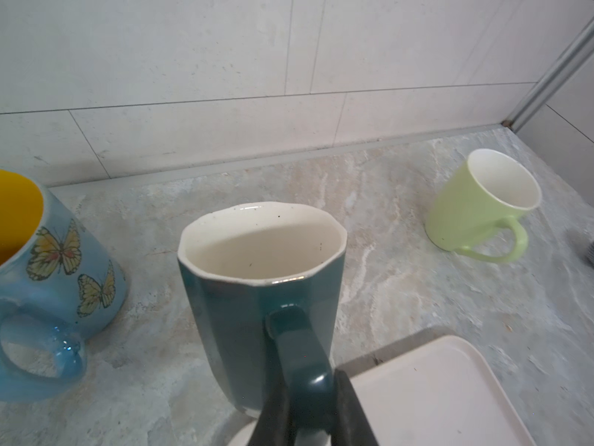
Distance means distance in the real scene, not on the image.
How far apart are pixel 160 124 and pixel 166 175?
0.192ft

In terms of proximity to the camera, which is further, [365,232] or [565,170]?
[565,170]

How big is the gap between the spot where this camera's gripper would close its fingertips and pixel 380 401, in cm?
17.9

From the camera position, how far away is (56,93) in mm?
259

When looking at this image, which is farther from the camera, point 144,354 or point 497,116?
point 497,116

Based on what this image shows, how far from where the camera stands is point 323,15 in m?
0.288

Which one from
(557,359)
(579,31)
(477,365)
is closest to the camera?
(477,365)

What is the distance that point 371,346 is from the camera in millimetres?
248

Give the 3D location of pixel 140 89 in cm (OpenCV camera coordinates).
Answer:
(-16.6, -13.3, 28.1)

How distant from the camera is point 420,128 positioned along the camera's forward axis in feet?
1.616

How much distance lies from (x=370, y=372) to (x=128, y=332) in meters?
0.227

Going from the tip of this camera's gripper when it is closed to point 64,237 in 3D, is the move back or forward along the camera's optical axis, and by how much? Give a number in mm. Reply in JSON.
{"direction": "forward", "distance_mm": 76}

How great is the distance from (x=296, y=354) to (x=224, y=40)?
0.993 feet

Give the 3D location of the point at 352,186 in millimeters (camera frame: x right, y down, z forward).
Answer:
(84, -49, 370)

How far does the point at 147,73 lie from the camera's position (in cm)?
27.3

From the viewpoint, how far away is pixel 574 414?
0.777ft

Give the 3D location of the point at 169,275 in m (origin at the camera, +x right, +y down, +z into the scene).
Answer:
(-0.132, 0.052, 0.262)

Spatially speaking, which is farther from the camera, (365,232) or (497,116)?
(497,116)

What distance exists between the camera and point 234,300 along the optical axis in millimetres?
97

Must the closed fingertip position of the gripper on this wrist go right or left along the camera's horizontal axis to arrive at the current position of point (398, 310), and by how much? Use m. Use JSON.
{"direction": "right", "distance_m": 0.113}

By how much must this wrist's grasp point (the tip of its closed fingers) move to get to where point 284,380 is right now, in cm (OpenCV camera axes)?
(-0.7, -1.2, -1.9)

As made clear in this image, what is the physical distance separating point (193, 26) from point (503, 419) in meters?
0.467

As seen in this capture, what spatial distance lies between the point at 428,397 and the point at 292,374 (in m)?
0.231

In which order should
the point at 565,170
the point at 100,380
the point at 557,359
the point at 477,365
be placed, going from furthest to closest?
1. the point at 565,170
2. the point at 557,359
3. the point at 477,365
4. the point at 100,380

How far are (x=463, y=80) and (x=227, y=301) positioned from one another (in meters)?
0.534

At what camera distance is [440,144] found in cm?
46.4

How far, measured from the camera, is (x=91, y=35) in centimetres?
23.8
